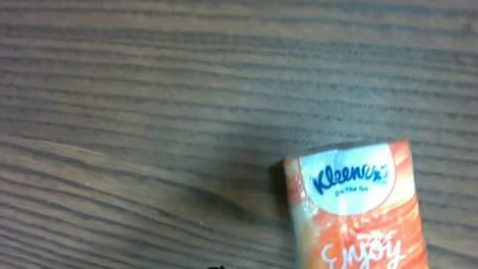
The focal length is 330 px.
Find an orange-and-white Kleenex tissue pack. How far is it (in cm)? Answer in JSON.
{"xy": [351, 183], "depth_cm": 12.7}
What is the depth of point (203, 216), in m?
0.154
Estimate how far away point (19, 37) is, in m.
0.156
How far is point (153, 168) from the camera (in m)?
0.154
